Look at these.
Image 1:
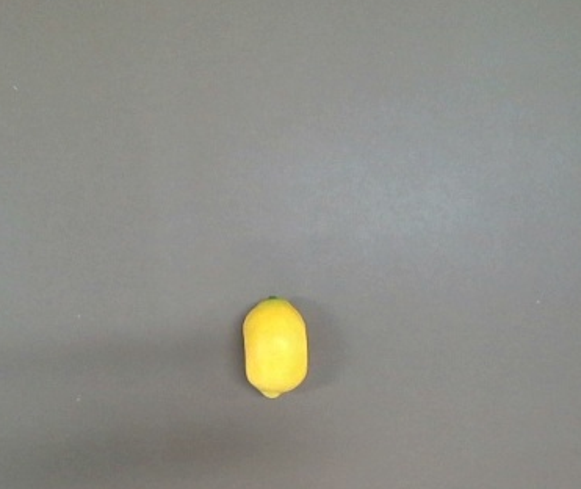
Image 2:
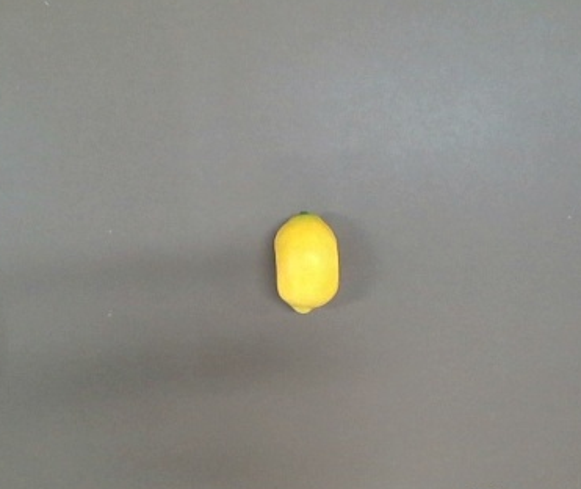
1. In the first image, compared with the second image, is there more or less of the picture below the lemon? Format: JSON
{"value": "less"}
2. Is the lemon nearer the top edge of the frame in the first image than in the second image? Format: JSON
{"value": "no"}
